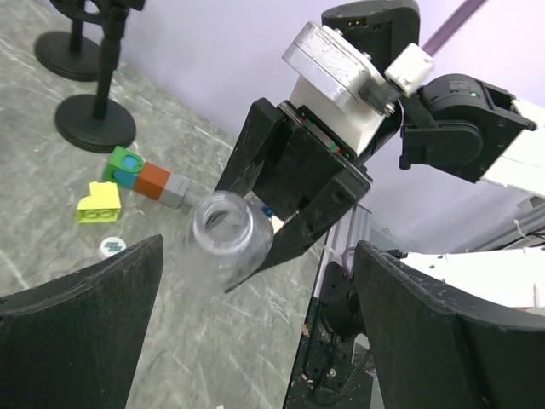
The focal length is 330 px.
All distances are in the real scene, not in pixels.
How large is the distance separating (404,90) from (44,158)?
17.61 inches

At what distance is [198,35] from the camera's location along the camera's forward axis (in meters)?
0.585

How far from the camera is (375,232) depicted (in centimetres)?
69.9

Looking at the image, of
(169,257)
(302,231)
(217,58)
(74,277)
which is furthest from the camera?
(217,58)

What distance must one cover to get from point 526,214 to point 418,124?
0.487 m

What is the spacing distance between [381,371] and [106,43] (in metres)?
0.447

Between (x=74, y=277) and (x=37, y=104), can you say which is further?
(x=37, y=104)

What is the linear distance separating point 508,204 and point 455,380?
0.695 metres

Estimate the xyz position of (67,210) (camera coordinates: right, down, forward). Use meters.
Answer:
(-0.250, 0.004, 0.405)

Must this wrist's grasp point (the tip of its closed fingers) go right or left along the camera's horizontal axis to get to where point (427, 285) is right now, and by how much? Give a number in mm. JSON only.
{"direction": "right", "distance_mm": 49}

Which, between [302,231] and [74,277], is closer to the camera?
[74,277]

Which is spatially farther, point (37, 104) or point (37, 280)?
point (37, 104)

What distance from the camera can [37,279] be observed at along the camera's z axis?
13.69 inches

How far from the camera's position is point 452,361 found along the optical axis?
0.067m

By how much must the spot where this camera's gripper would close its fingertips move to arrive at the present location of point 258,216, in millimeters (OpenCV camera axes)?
(-2, -11, 55)

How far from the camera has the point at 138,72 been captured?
0.618 meters

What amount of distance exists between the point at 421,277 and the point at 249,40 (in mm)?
563

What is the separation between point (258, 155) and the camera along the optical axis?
8.95 inches

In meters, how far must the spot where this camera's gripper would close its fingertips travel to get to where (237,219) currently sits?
0.029

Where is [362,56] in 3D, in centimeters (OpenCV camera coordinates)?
(4.5, -7.4, 16.3)

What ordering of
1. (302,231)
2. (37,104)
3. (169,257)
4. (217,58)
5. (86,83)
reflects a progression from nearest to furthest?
(302,231) → (169,257) → (37,104) → (86,83) → (217,58)

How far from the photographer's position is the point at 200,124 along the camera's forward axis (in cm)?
62.1

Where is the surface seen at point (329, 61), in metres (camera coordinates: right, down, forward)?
(0.028, -0.070, 0.160)

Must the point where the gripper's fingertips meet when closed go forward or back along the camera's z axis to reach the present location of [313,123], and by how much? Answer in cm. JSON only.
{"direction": "forward", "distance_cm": 6.6}

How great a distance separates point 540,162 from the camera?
0.820 ft

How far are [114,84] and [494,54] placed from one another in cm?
59.7

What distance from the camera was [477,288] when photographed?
0.348m
